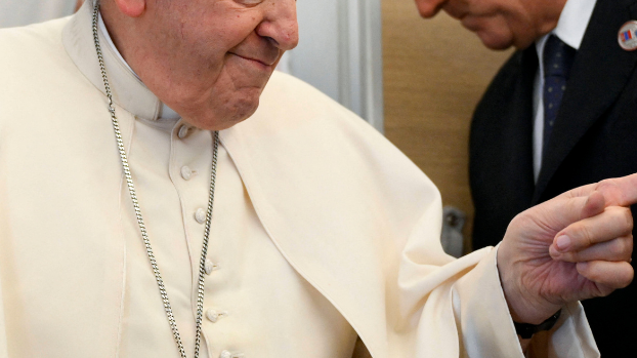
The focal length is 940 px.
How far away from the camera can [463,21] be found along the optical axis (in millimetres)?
2366

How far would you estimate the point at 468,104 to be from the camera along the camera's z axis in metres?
2.67

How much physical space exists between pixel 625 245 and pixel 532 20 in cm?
97

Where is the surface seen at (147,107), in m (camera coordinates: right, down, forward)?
(-0.30, -0.13, 1.69)

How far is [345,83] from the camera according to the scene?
2.75 meters

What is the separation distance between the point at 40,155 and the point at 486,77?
1.52 m

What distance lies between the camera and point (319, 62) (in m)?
3.05

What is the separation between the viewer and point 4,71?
1.60m

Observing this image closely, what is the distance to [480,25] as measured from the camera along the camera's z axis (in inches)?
91.3

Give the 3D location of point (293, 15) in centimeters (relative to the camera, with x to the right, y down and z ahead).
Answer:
(-4, -28, 159)

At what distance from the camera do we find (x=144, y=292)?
157 cm

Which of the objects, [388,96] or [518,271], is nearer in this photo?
[518,271]

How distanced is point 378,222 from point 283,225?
0.71 feet

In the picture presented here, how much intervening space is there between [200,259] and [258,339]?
0.17 m

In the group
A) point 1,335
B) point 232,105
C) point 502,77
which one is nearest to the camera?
point 1,335

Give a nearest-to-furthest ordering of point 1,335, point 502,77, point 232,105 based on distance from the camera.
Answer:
point 1,335 < point 232,105 < point 502,77

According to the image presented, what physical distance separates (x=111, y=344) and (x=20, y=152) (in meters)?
0.34

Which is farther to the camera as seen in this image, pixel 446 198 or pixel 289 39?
pixel 446 198

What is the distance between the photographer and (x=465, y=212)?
2.59 m

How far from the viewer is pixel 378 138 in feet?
6.31

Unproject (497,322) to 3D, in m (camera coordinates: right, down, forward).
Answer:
(0.29, 0.24, 1.55)

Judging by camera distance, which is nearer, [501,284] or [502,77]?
[501,284]

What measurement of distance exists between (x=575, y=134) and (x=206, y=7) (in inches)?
33.8
